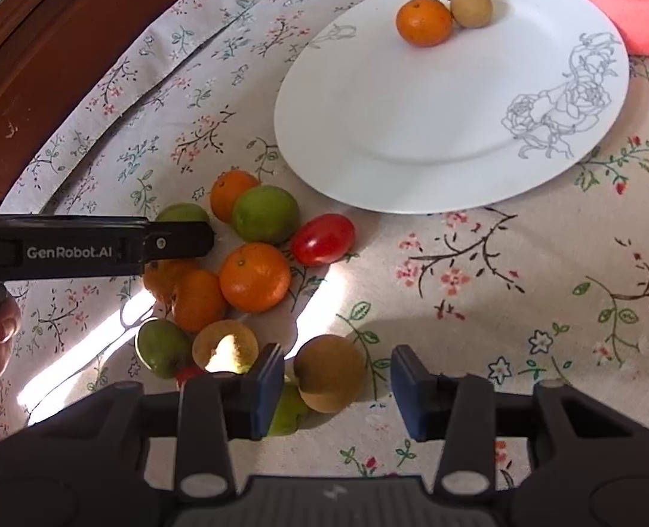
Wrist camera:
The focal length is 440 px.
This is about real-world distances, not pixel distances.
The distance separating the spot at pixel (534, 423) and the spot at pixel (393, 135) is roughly 17 centimeters.
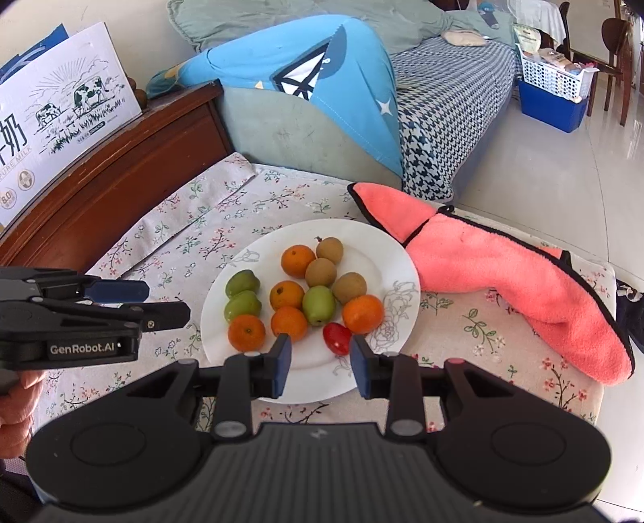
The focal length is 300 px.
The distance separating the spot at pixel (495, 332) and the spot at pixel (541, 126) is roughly 154 centimeters.
